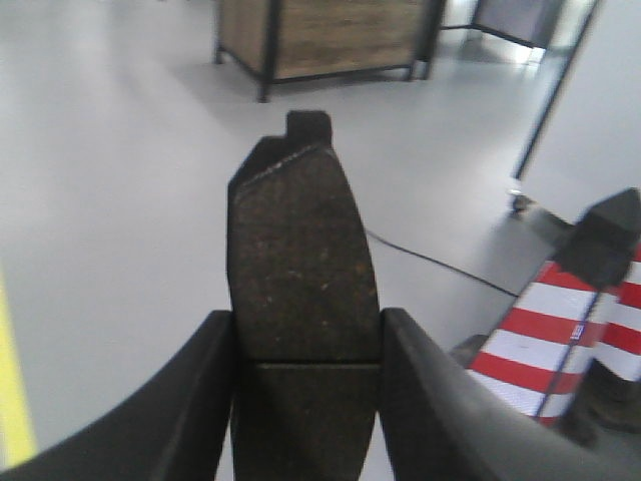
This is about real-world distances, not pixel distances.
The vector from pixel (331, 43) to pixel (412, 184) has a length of 105 centimetres.
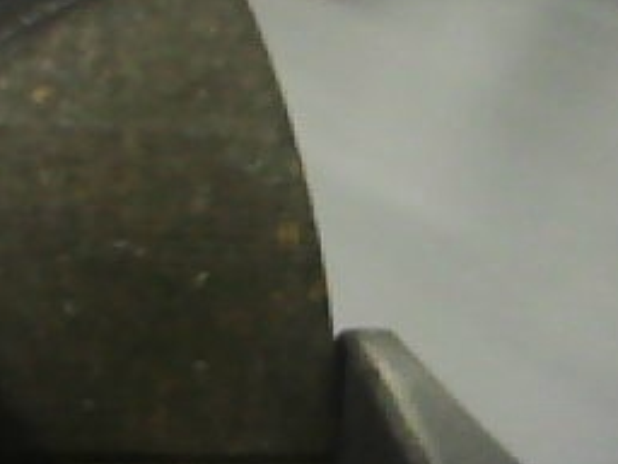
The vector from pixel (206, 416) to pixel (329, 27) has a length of 211 centimetres.
